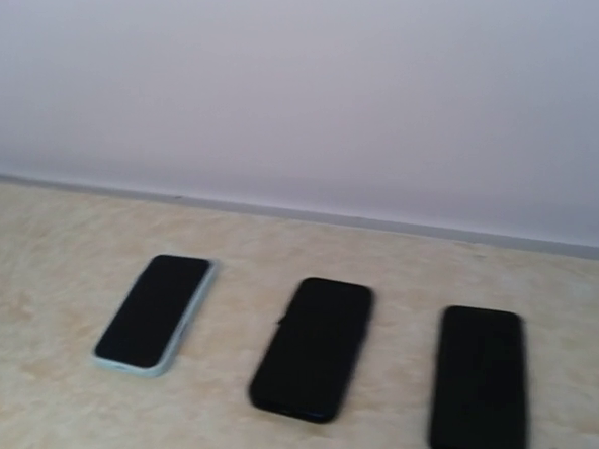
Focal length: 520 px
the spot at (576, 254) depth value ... 54 centimetres
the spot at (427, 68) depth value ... 50 centimetres
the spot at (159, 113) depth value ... 63 centimetres
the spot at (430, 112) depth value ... 53 centimetres
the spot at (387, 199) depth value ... 61 centimetres
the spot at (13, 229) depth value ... 63 centimetres
